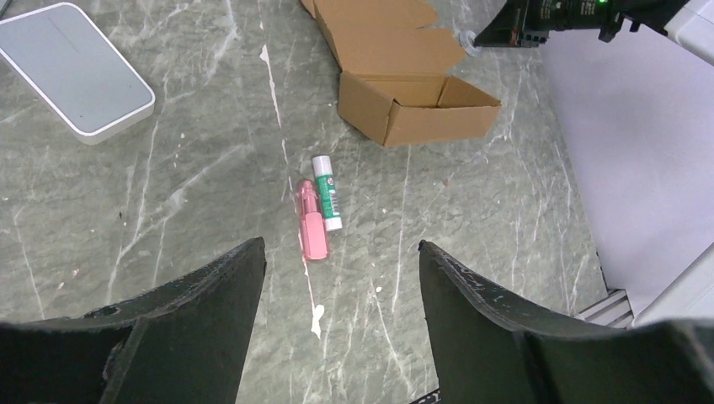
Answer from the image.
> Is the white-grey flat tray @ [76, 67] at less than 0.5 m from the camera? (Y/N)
Y
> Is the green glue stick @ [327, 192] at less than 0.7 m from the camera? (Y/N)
Y
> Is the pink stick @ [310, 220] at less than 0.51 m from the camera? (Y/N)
Y
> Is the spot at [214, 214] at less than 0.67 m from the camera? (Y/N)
Y
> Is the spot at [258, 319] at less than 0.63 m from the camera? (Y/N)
Y
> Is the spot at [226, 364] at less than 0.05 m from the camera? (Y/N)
N
